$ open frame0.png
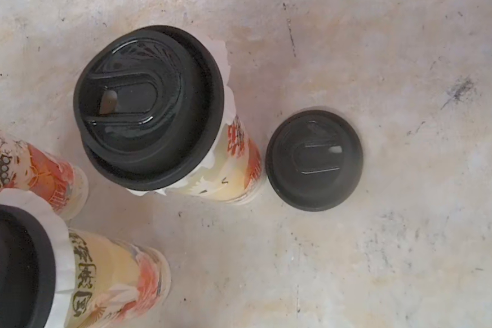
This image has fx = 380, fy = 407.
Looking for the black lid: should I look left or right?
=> left
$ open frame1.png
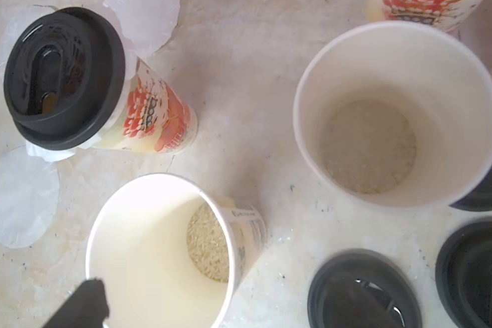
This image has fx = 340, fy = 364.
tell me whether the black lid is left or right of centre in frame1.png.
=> left
